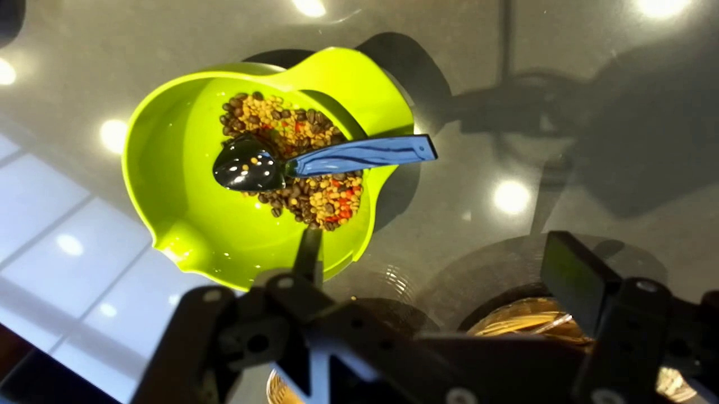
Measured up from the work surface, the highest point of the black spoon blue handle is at 0.111 m.
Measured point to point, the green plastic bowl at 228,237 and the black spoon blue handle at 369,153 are 0.193 m apart.
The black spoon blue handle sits 0.248 m from the camera.
